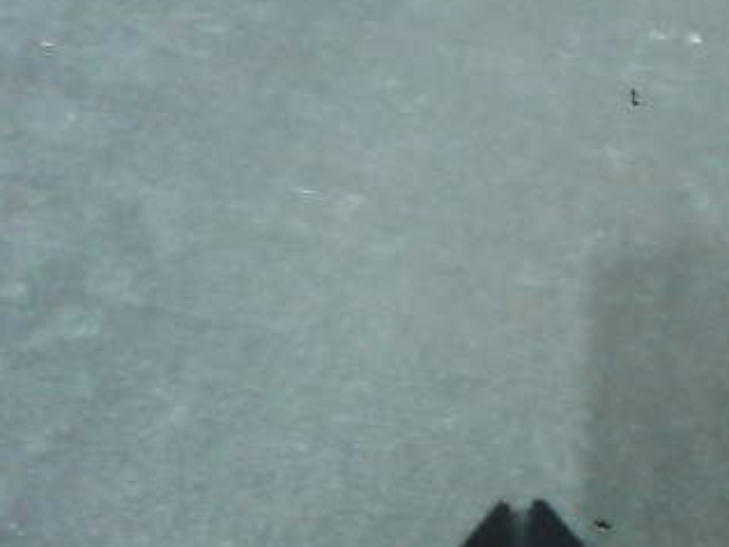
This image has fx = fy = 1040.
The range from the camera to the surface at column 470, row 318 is 33.1 cm.
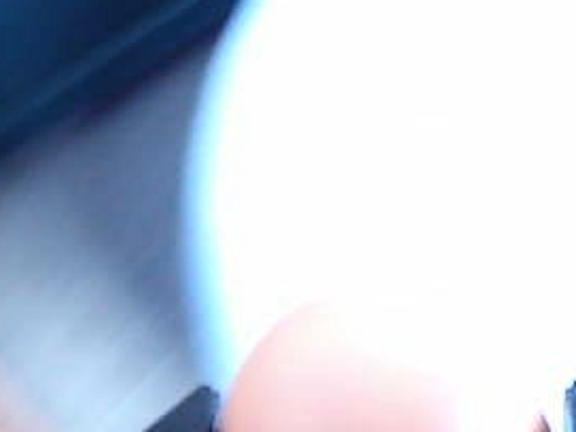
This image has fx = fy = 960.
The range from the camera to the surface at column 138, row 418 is 27.8 cm.
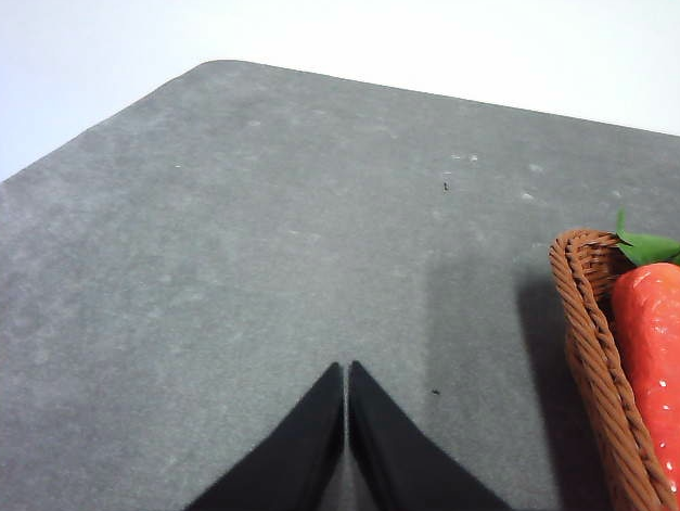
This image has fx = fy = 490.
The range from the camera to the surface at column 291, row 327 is 29.8 cm.
